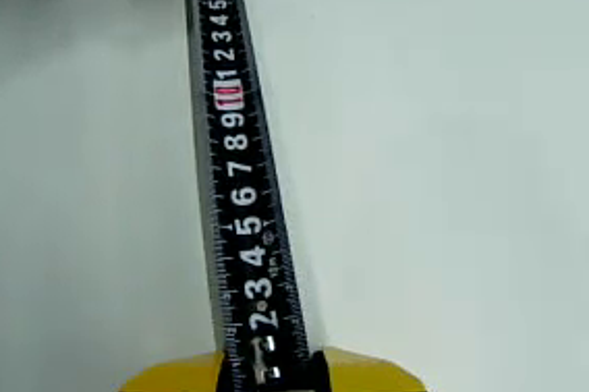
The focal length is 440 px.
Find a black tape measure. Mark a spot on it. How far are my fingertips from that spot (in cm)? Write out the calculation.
Where the fingertips would meet: at (272, 348), depth ≈ 12.5 cm
Black tape measure: at (254, 285), depth ≈ 12.2 cm
Forward = object depth − fingertip depth = 12.2 − 12.5 = -0.3 cm
Right of the fingertips ≈ -0.6 cm
Down from the fingertips ≈ -2.2 cm
Total distance = √(forward² + right² + down²) = √((-0.3)² + (-0.6)² + (-2.2)²) = 2.3 cm
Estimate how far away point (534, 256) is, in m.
0.134
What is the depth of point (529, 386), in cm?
11.2
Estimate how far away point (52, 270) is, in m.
0.140
